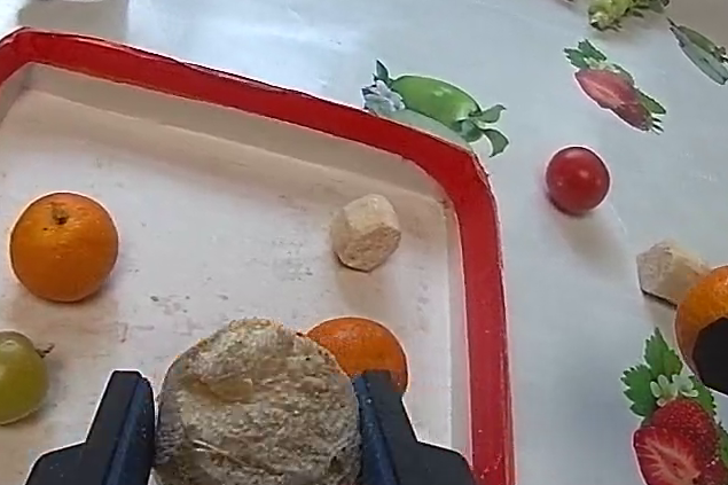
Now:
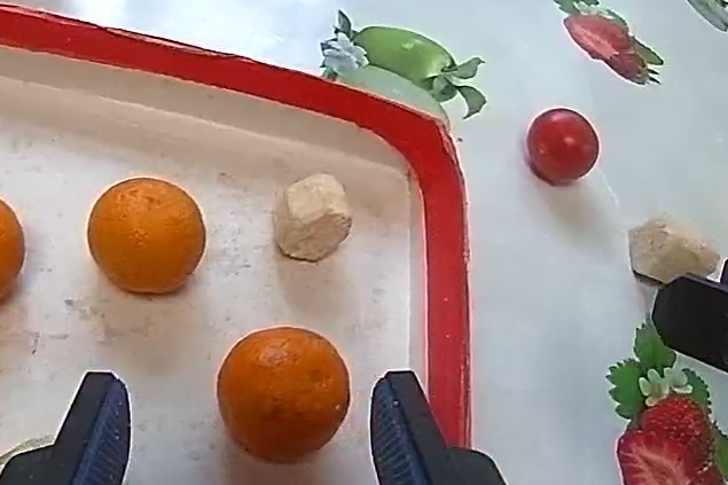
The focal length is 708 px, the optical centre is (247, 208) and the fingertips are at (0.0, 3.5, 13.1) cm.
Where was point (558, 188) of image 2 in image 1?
[573, 218]
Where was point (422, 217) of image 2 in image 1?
[458, 238]
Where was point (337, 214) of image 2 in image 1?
[390, 228]
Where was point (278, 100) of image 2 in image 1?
[330, 132]
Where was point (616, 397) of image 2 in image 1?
[630, 397]
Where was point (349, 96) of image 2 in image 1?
[393, 130]
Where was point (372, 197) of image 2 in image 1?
[413, 220]
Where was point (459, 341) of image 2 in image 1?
[495, 344]
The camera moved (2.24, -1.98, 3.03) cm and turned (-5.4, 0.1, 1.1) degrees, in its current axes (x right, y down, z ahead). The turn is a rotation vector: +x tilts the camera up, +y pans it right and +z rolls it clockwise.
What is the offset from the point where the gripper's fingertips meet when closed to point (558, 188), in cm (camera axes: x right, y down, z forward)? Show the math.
In image 1: (573, 218)
Lens distortion: noticeable, but triangulation still works here
With the camera's turn undone = (573, 218) rotated by (5.4, -0.1, -1.1) degrees = (572, 145)
Disparity in y = 145 − 188 = -43 px
Pixels from centre = 145 − 208 = -63 px
Depth = (focal length × move down − pixels from centre × move ahead) / disparity = (708 × (-1.98) − (-63) × 3.03) / (-43) = (-1401.84 − (-190.89)) / (-43) = -1210.95 / (-43) = 28.2 cm
Right of the camera ≈ 13.3 cm
Down from the camera ≈ -0.8 cm
From the fingertips = (right, down, depth) − fingertips = (13.3, -0.8, 28.2) − (0.0, 3.5, 13.1) = (13.3, -4.3, 15.1) cm
Between the fingers? no
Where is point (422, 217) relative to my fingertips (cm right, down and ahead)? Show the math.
In image 1: (458, 238)
Lens distortion: small
With the camera's turn undone = (458, 238) rotated by (5.4, -0.1, -1.1) degrees = (457, 167)
Disparity in y = 167 − 217 = -50 px
Pixels from centre = 167 − 208 = -41 px
Depth = (focal length × move down − pixels from centre × move ahead) / disparity = (708 × (-1.98) − (-41) × 3.03) / (-50) = (-1401.84 − (-124.23)) / (-50) = -1277.61 / (-50) = 25.6 cm
Right of the camera ≈ 6.5 cm
Down from the camera ≈ 0.3 cm
From the fingertips = (right, down, depth) − fingertips = (6.5, 0.3, 25.6) − (0.0, 3.5, 13.1) = (6.5, -3.2, 12.5) cm
Between the fingers? no
